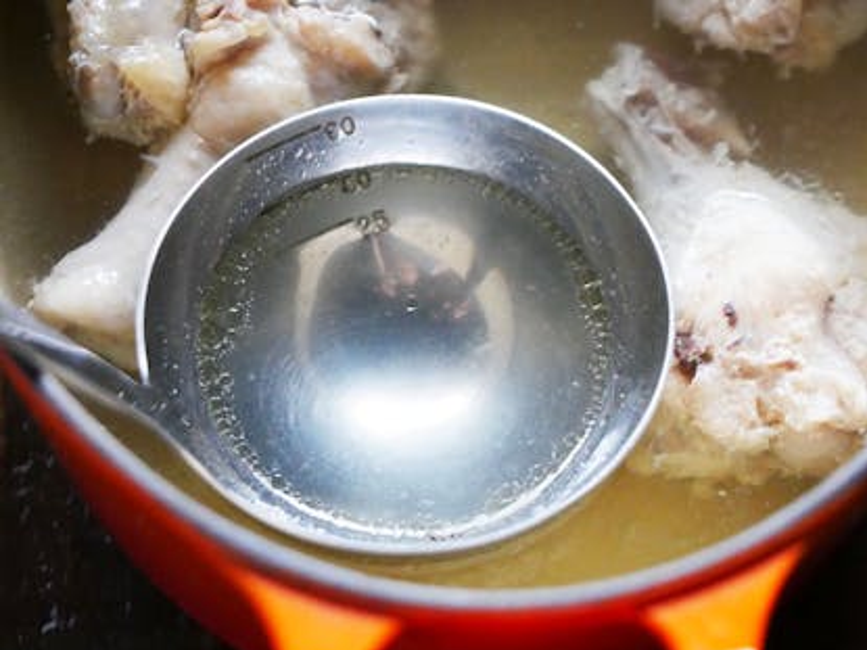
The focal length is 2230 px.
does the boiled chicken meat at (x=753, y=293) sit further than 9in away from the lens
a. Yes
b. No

a

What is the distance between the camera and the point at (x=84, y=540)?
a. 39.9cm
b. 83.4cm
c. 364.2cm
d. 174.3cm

a

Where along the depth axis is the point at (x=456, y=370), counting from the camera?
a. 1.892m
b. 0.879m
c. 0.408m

c

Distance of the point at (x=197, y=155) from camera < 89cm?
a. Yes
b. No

a

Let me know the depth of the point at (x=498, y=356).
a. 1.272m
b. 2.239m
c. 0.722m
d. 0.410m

d

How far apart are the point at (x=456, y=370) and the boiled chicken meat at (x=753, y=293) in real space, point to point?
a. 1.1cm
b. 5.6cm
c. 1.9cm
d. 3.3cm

b

